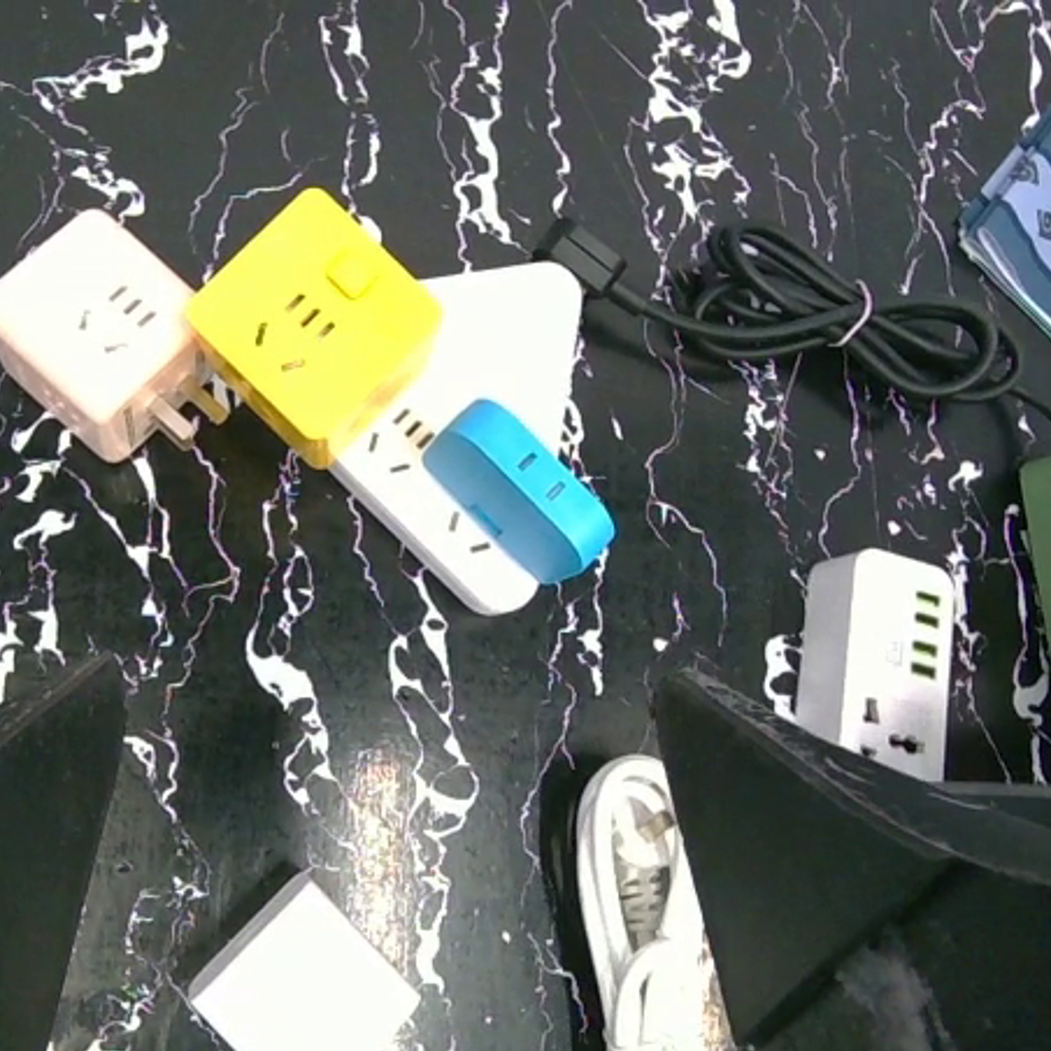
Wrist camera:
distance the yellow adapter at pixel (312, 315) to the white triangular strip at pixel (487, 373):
86mm
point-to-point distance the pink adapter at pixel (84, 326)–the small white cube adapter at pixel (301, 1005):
232mm
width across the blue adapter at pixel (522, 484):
62mm
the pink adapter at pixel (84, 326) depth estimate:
294mm
